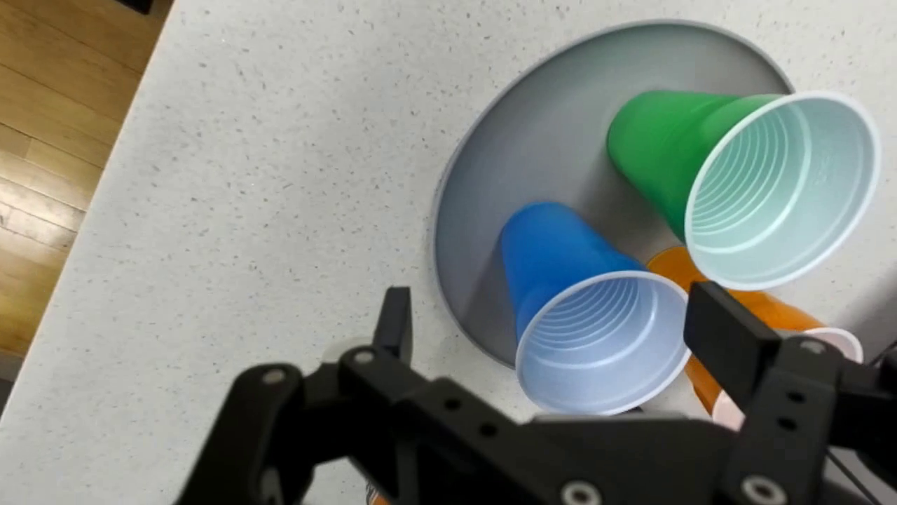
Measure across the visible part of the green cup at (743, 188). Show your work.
True size ~ 9.0 cm
Opposite edges: (743, 290), (744, 97)
Size in the image = sqrt((744 - 743)**2 + (290 - 97)**2) = 193 px
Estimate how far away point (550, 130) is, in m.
0.32
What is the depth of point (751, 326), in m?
0.13
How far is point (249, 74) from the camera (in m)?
0.28
